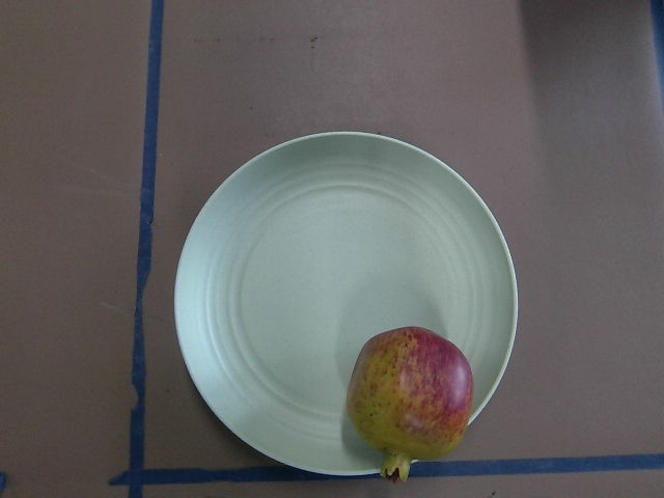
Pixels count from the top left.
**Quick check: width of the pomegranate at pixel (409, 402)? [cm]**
About 7.6 cm.

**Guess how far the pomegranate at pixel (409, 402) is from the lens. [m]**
About 0.262 m.

